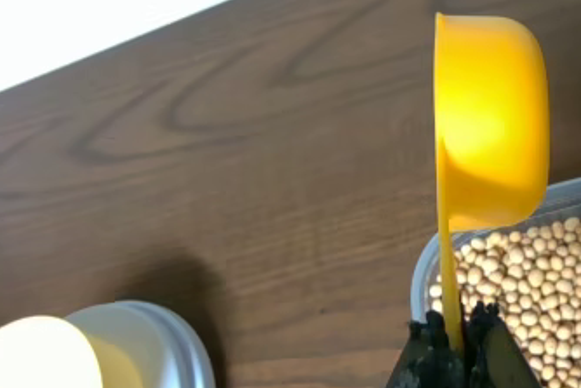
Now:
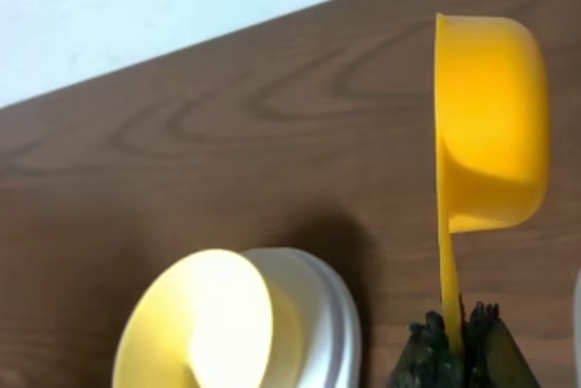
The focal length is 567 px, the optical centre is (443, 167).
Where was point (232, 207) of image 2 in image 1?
[58, 267]
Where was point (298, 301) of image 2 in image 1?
[137, 359]
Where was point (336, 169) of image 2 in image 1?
[172, 209]
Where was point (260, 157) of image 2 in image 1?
[85, 207]
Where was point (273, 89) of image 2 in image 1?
[94, 132]
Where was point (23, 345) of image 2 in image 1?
out of view
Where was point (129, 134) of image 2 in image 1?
out of view
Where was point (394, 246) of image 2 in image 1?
[241, 280]
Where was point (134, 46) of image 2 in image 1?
out of view
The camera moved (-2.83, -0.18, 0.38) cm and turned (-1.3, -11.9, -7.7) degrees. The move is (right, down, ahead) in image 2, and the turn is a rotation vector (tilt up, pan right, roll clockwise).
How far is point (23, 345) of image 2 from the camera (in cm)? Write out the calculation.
Same point in image 1: out of view, so can't triangulate
Depth ≈ 51.9 cm
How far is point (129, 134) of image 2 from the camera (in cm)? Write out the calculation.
Same point in image 1: out of view, so can't triangulate
Depth ≈ 59.9 cm
